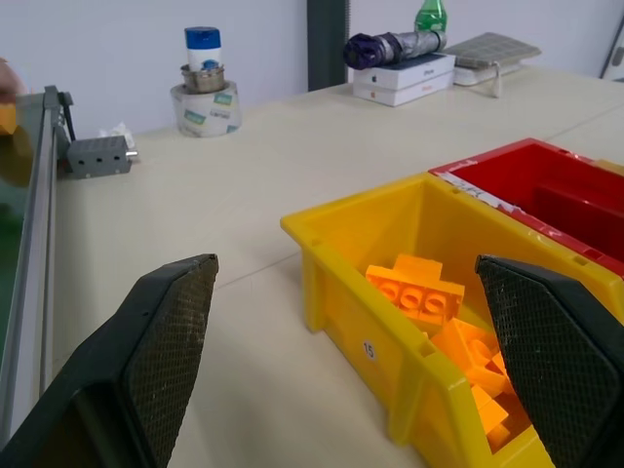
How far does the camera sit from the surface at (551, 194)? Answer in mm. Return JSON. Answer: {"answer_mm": 299}
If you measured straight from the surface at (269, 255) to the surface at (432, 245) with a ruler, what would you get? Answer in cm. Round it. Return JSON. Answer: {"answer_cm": 13}
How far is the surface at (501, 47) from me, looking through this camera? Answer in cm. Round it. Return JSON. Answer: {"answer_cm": 77}
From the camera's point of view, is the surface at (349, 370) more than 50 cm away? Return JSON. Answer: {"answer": false}
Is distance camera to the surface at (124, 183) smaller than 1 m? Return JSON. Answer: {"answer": true}
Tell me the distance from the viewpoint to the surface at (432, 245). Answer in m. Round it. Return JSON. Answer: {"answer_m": 0.28}
